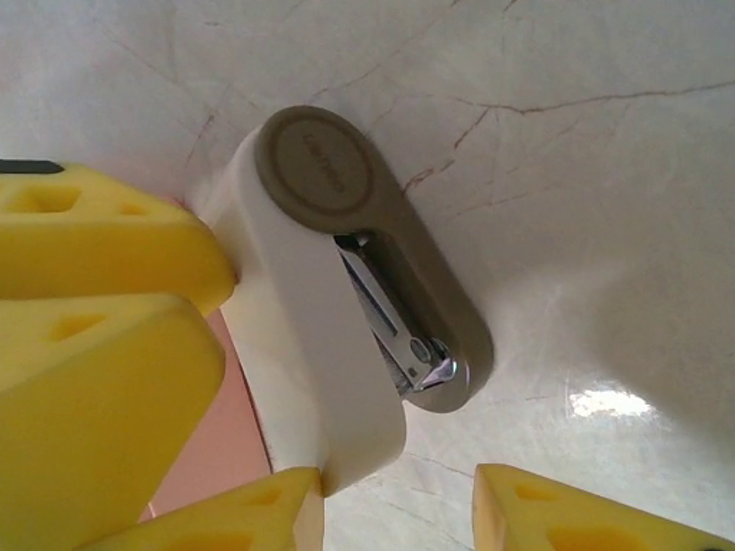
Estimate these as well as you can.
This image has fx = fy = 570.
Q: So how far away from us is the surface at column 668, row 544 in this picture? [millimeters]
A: 62 mm
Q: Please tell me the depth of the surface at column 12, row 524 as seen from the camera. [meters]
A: 0.061 m
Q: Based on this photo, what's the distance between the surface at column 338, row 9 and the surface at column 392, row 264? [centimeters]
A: 4.9 cm
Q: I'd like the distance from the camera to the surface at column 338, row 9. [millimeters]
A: 106 mm
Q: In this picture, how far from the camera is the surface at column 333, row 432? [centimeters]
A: 8.6 cm
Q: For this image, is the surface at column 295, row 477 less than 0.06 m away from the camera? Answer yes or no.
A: no
